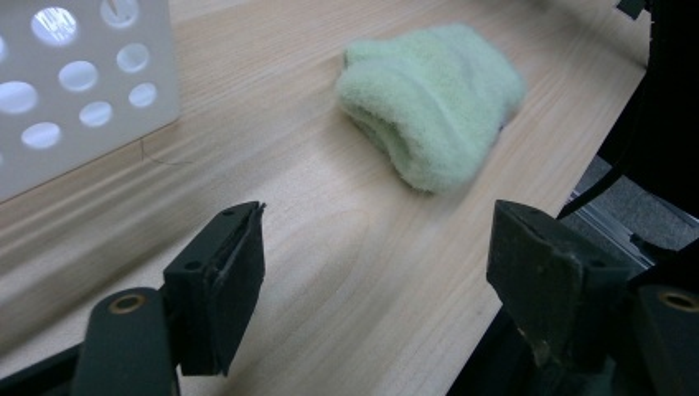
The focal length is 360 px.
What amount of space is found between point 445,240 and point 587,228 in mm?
1196

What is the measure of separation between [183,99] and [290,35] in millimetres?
70

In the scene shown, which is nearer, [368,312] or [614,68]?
[368,312]

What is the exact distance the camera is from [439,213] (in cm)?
15.4

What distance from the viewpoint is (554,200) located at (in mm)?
178

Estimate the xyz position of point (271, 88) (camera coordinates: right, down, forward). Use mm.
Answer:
(-36, -50, 163)

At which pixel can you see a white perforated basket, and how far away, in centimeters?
(83, 91), 9.9 centimeters

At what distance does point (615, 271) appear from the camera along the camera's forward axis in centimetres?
6.2

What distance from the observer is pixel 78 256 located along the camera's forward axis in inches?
4.21

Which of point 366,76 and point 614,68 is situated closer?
point 366,76

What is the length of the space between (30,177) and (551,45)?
0.305 metres

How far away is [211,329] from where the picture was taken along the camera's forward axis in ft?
0.213

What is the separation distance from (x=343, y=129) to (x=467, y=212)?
0.066 m

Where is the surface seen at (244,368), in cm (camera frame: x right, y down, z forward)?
(-3.1, 5.0, 10.5)

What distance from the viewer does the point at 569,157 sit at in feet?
0.651

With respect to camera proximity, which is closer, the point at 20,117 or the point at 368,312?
the point at 20,117

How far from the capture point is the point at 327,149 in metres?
0.154

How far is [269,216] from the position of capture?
0.131m
